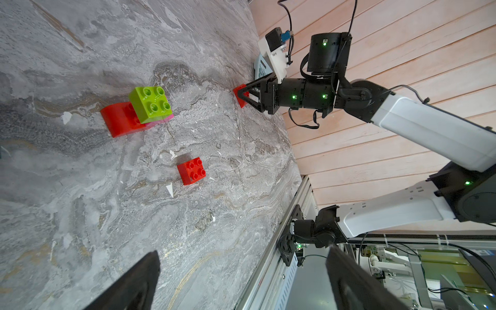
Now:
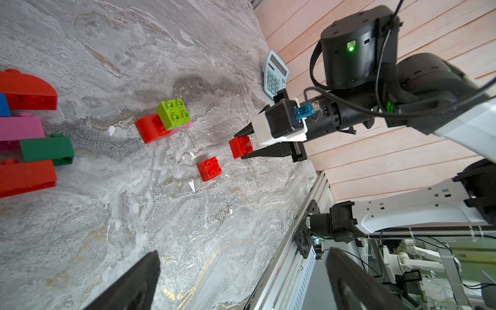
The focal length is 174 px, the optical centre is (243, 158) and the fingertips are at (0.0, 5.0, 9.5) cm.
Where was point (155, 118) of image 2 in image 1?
[127, 107]
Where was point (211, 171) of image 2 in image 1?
[193, 174]
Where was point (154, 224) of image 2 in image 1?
[118, 237]
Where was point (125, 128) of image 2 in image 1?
[86, 116]
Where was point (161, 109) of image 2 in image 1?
[135, 97]
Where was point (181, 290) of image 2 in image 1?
out of view
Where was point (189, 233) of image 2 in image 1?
[163, 246]
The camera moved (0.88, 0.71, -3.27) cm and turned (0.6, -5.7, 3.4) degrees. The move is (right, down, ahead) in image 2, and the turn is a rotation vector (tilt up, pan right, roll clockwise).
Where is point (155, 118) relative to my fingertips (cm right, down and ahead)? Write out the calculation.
Match in image 1: (127, 107)
Lens distortion: small
With the camera's turn undone = (127, 107) rotated by (-0.6, 5.7, -3.4) degrees = (148, 118)
Shift in x = 148 - 155 = -7 px, too small to triangulate
Depth: about 24.7 cm
Right of the camera: about -12.5 cm
Down from the camera: about -5.3 cm
Offset = (right, down, depth) - fingertips = (-12.5, -5.3, 24.7) - (0.0, 5.0, 9.5) = (-12.5, -10.3, 15.2) cm
Between the fingers? no
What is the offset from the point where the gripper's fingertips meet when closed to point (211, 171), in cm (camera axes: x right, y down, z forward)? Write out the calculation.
Match in image 1: (193, 174)
Lens distortion: small
With the camera's turn undone = (193, 174) rotated by (-0.6, 5.7, -3.4) degrees = (212, 178)
Shift in y = 178 - 171 = 7 px, too small to triangulate
Depth: about 29.5 cm
Right of the camera = (x - centre x) * depth / focal length = (211 - 243) * 29.5 / 174 = -5.4 cm
Down from the camera = (y - centre y) * depth / focal length = (171 - 158) * 29.5 / 174 = 2.2 cm
Offset = (right, down, depth) - fingertips = (-5.4, 2.2, 29.5) - (0.0, 5.0, 9.5) = (-5.4, -2.8, 20.0) cm
Between the fingers? no
